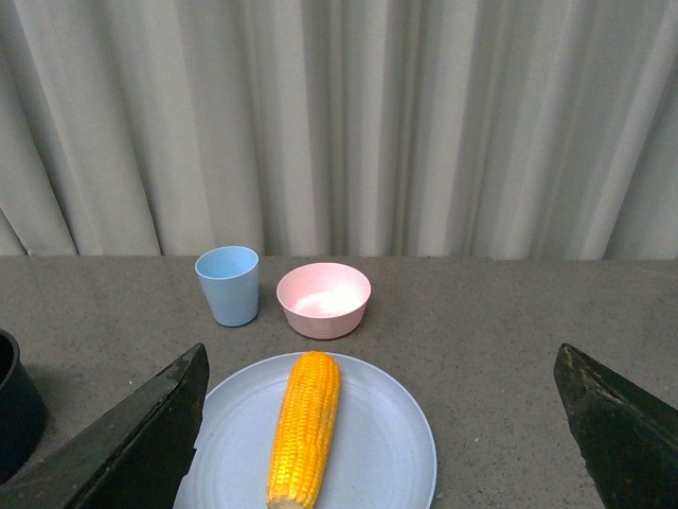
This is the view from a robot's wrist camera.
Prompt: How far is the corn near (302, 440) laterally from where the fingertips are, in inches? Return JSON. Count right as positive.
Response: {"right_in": -1.5}

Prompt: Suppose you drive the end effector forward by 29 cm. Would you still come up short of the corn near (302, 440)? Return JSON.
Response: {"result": false}

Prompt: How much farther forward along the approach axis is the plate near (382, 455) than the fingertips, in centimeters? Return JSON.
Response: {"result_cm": 16.3}

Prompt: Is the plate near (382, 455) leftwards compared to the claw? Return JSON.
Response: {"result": false}

